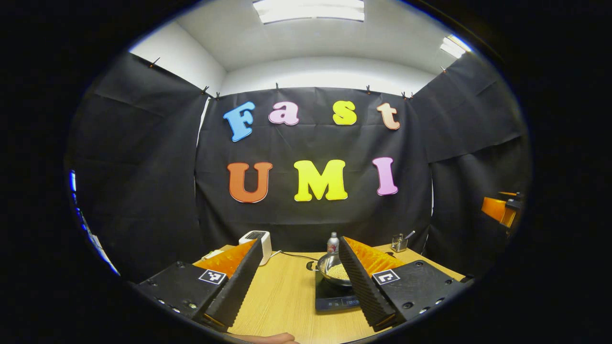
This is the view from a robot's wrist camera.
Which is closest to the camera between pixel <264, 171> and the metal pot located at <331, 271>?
the metal pot located at <331, 271>

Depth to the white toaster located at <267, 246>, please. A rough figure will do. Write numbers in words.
twenty-six inches

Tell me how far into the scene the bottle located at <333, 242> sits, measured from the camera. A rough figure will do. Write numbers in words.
twenty-five inches

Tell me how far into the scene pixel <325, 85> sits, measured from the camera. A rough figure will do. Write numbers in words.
forty-seven inches

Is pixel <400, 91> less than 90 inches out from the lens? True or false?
true

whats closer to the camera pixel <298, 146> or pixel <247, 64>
pixel <298, 146>

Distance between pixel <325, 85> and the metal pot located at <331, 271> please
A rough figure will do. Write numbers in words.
sixty inches

